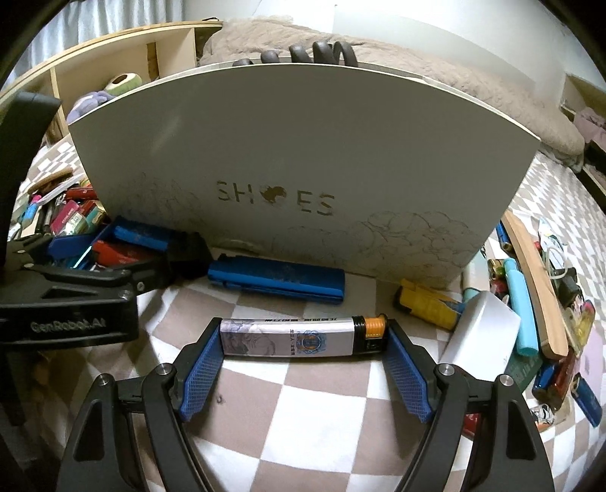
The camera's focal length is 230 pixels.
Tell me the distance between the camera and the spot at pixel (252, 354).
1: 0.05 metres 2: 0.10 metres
2
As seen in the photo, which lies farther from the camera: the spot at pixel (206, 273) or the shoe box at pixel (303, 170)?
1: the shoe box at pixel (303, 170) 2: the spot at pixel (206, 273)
2
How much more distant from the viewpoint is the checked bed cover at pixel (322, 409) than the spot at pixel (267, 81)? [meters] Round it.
0.02 metres
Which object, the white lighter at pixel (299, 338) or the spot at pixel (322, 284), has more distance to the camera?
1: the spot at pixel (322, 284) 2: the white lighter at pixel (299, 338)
1
